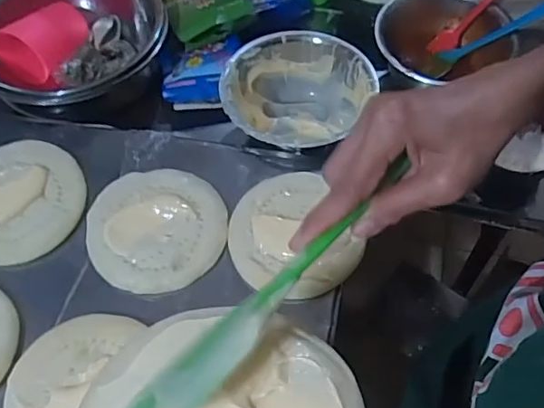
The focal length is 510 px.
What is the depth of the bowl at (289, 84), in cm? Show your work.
Edges: (219, 91), (379, 91)
Actual size: about 21.3 cm
Size in pixels = 379 - 219 = 160 px
Depth = focal length * actual size / size in pixels = 510 * 21.3 / 160 = 67.9 cm
